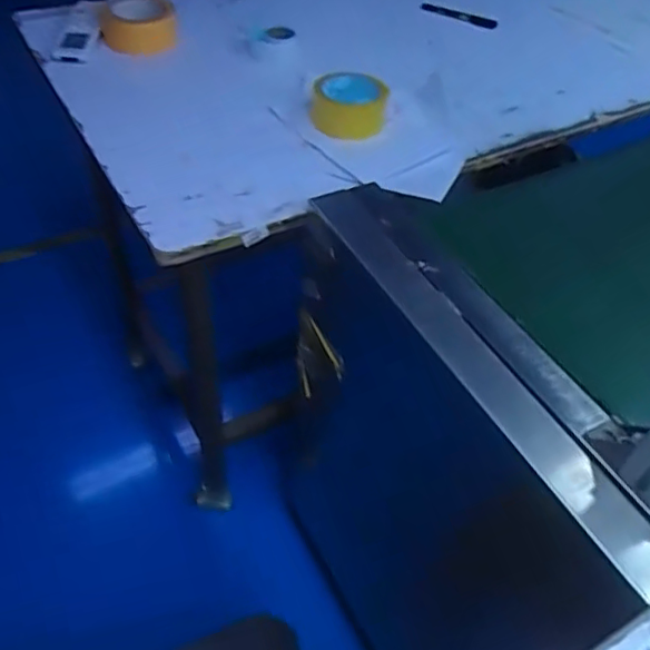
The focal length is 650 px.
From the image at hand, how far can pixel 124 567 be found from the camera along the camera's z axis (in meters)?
1.591

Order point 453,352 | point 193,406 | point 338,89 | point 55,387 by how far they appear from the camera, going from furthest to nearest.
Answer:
point 55,387, point 193,406, point 338,89, point 453,352

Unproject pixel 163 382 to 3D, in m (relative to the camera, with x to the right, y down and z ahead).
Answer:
(-0.401, 0.142, 1.621)

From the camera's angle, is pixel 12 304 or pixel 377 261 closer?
pixel 377 261

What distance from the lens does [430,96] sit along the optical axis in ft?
3.047

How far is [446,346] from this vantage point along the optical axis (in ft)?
2.036

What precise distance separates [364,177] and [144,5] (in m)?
0.513

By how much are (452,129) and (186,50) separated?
1.489 ft

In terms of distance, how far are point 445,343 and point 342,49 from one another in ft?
2.060

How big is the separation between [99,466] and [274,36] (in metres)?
1.255

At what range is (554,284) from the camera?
0.819 metres

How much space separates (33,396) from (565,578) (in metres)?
1.509

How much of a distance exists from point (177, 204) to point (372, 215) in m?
0.227

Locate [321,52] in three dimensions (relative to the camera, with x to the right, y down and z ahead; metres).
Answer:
(-0.006, -0.430, 1.037)

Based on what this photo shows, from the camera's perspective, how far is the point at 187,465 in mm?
1650

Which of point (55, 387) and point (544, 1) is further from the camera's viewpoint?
point (55, 387)

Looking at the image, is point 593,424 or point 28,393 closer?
point 593,424

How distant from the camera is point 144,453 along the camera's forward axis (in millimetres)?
1716

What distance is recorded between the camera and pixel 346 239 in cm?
71.6

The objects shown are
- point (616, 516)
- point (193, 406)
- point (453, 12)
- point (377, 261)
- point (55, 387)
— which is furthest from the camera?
point (55, 387)

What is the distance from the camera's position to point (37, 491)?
1758 mm

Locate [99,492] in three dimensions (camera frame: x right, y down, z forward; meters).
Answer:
(-0.597, 0.443, 1.732)

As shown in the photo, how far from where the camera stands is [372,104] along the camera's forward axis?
0.864 m
